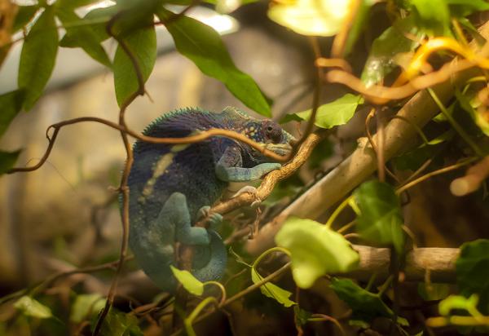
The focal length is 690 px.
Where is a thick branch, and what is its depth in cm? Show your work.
Position in the image: (412, 267)
Endpoints: (341, 274), (454, 264)
Size in the image = √((454 − 341)² + (274 − 264)²) = 113 px
Actual size ≈ 10.8 cm
Depth = focal length × actual size ÷ size in the image = 690 × 10.8 ÷ 113 = 65.9 cm
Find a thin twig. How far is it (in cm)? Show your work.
Position in the image: (146, 139)
Endpoints: (6, 173), (283, 156)
Size in the image = √((283 − 6)² + (173 − 156)²) = 278 px
Actual size ≈ 23.2 cm
Depth = focal length × actual size ÷ size in the image = 690 × 23.2 ÷ 278 = 57.6 cm
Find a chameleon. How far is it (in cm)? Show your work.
Position in the image: (192, 187)
Endpoints: (143, 270), (238, 110)
Size in the image = √((238 − 143)² + (270 − 110)²) = 186 px
Actual size ≈ 17.5 cm
Depth = focal length × actual size ÷ size in the image = 690 × 17.5 ÷ 186 = 64.9 cm
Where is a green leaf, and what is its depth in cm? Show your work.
Position in the image: (214, 59)
Endpoints: (161, 8), (270, 114)
Size in the image = √((270 − 161)² + (114 − 8)²) = 152 px
Actual size ≈ 13.5 cm
Depth = focal length × actual size ÷ size in the image = 690 × 13.5 ÷ 152 = 61.3 cm
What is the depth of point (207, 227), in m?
0.65
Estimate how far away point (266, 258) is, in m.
0.75
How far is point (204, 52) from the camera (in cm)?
61.5
